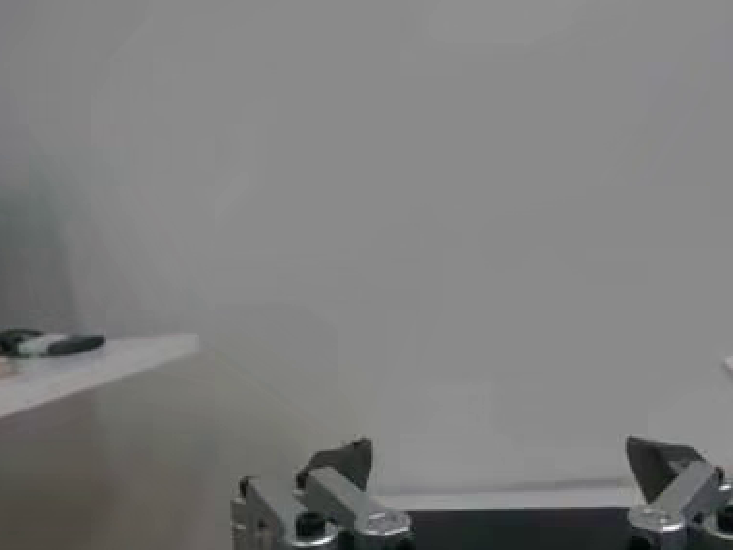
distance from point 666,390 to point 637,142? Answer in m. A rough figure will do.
Roughly 0.25 m in a straight line.
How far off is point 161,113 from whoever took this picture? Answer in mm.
756 mm.
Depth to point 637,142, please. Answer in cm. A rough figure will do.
I'd say 59 cm.
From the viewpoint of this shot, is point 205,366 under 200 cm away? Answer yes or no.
yes
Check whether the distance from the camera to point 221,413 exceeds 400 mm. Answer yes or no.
yes
